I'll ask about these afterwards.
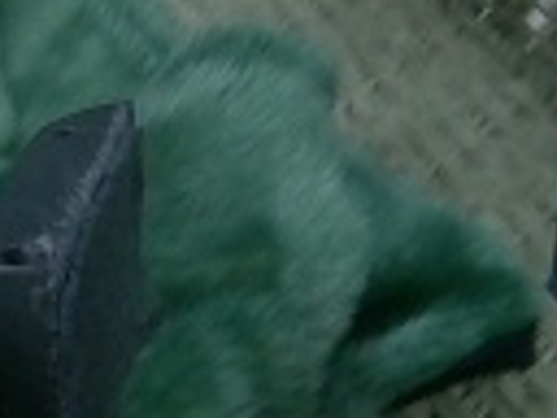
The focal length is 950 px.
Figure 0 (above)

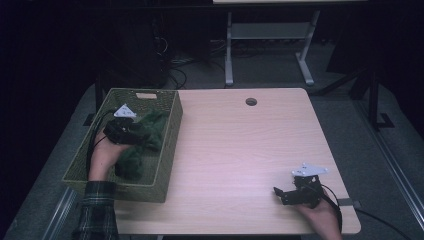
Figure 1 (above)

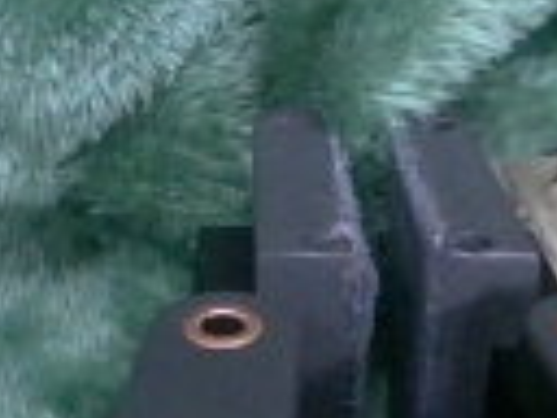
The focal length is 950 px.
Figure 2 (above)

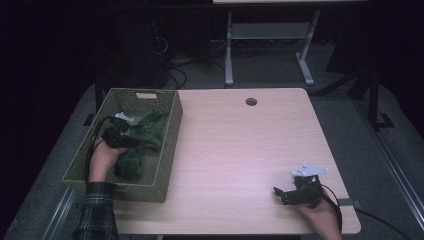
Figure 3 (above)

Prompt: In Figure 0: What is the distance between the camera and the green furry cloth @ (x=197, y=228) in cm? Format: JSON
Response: {"result_cm": 15.8}

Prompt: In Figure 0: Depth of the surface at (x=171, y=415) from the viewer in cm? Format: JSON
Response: {"result_cm": 14.8}

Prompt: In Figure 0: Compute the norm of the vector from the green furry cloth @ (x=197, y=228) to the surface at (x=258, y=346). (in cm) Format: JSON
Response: {"result_cm": 2.2}

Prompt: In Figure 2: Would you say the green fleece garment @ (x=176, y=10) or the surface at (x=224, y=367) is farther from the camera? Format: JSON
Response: {"result": "green fleece garment @ (x=176, y=10)"}

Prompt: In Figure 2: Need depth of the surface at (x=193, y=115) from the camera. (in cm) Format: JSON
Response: {"result_cm": 12.6}

